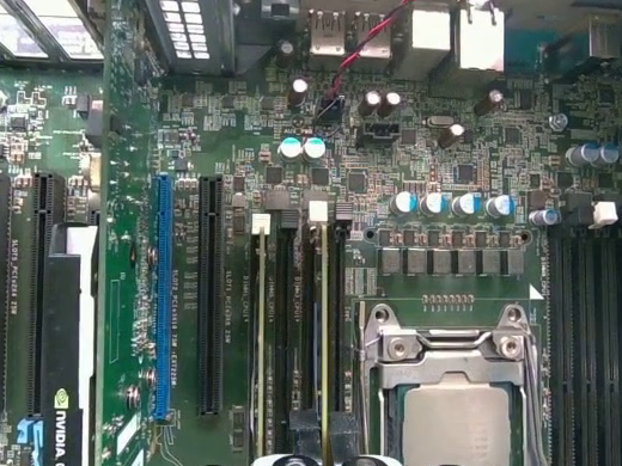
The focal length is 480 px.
For this image, is point (488, 261) less than 13 cm away from the camera? Answer: nope
For this image, is point (592, 293) less than 30 cm away from the camera? Answer: yep
For this image, is the CPU socket near (455, 425) less than 8 cm away from the camera? Answer: nope
For this image, is point (299, 66) less than 30 cm away from the camera? Answer: yep
For this image, is point (71, 98) less than 40 cm away from the camera? Answer: yep
For this image, is point (505, 374) less than 40 cm away from the camera? Answer: yep
the camera and point (359, 117) less than 12 cm apart? Answer: nope
